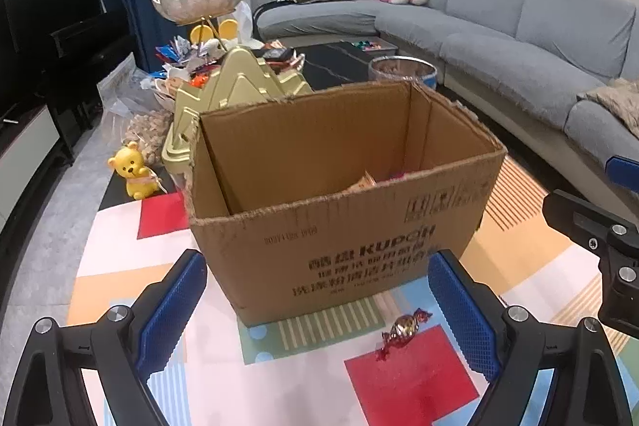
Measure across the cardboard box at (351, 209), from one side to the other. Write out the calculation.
Physical size ≈ 20.6 cm
Edges: (329, 89), (368, 296)
Apparent size = sqrt((368 - 329)^2 + (296 - 89)^2) = 211 px
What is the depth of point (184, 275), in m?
0.092
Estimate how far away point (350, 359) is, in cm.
22.4
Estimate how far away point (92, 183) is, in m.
1.144
